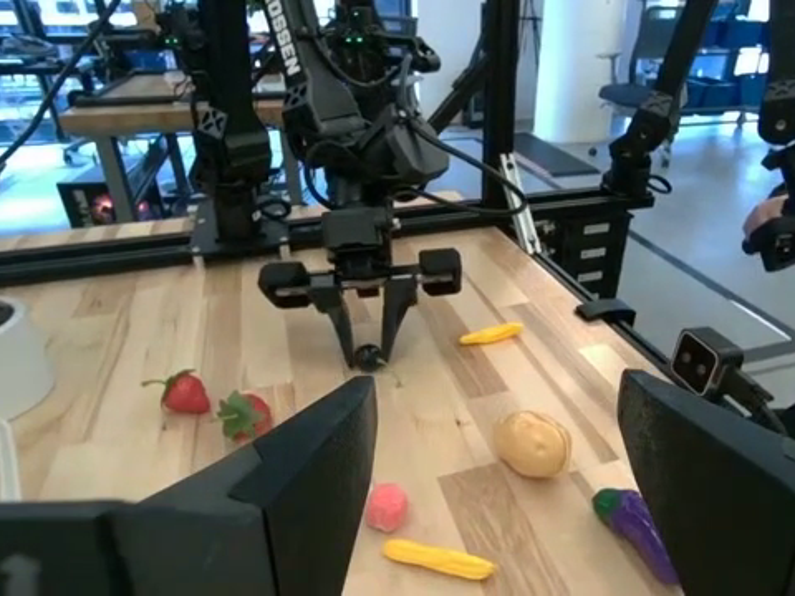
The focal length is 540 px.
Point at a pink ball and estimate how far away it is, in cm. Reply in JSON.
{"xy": [386, 502], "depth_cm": 33.7}
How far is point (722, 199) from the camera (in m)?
3.65
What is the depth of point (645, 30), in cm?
467.4
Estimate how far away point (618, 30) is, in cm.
472.5
